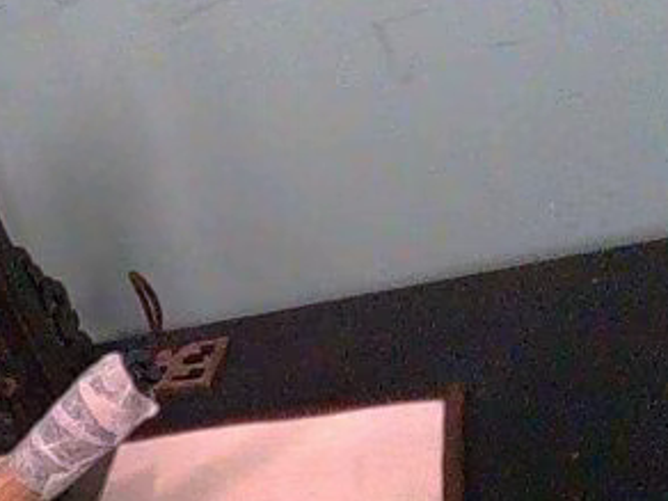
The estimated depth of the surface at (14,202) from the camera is 419 millimetres.
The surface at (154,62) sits 383 millimetres from the camera.
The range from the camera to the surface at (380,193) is 402 millimetres.
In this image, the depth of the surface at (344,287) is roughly 426 millimetres.
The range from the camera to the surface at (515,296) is 382 millimetres.
